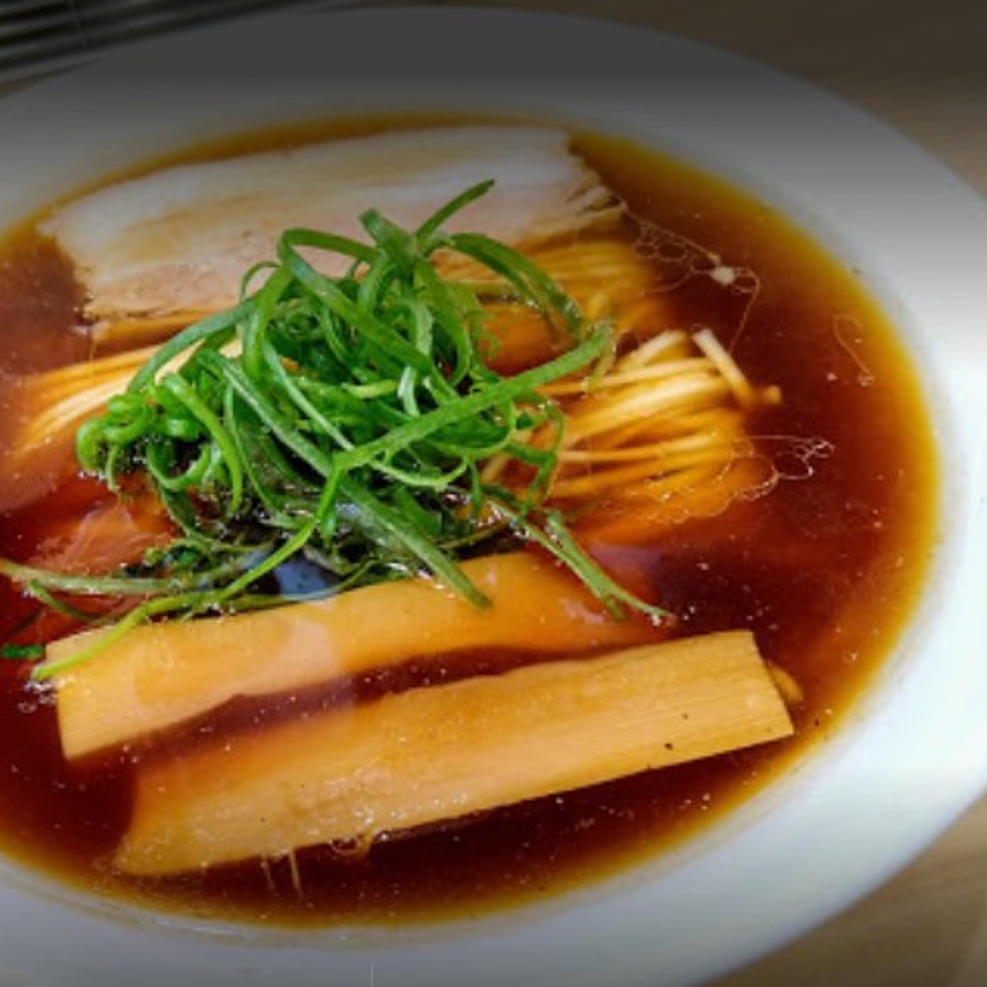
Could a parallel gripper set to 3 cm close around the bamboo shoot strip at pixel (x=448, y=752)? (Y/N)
Y
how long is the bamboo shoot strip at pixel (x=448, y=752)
9 cm
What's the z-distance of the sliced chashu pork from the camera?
40 cm
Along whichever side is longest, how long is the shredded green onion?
9 cm
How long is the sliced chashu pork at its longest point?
9 cm
